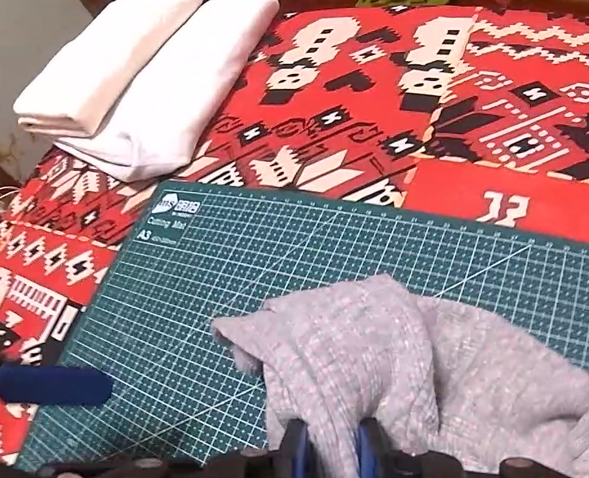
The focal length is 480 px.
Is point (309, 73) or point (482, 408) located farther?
point (309, 73)

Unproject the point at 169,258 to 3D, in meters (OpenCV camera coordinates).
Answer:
(-0.092, 0.013, 0.344)

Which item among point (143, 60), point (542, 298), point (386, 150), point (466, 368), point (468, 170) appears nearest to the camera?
point (466, 368)

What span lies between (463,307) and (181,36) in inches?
17.47

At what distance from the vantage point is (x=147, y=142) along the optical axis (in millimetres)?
398

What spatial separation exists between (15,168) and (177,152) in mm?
1390

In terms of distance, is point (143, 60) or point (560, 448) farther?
point (143, 60)

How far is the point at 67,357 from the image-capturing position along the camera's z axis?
1.083 feet

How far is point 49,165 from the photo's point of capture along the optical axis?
0.537m

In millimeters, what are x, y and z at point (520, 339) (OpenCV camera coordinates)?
(97, 41, 186)

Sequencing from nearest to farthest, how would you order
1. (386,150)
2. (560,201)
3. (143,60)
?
(560,201) < (386,150) < (143,60)

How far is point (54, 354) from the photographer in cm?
34.3

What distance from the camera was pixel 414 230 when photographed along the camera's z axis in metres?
0.278

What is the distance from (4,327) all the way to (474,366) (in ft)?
1.339

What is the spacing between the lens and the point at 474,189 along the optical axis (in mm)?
283

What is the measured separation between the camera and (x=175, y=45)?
1.609ft

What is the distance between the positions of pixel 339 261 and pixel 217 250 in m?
0.091

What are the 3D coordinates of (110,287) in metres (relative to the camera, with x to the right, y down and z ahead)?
(-0.143, 0.034, 0.352)

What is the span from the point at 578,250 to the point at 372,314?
13.6 centimetres

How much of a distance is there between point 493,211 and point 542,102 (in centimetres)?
11.1

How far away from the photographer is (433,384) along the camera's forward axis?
0.524ft

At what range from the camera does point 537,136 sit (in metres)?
0.290
